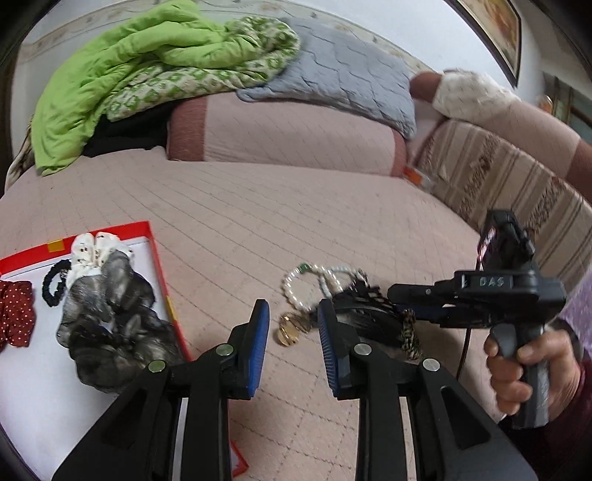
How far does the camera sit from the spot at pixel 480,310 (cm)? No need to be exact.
around 17 centimeters
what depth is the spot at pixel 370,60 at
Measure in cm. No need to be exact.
around 58 centimeters
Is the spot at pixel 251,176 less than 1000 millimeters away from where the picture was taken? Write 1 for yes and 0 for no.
1
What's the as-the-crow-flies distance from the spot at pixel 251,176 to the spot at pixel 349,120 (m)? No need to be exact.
around 0.40 meters
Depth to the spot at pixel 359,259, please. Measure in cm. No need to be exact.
around 31 centimeters
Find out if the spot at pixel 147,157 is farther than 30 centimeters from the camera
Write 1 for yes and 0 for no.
1
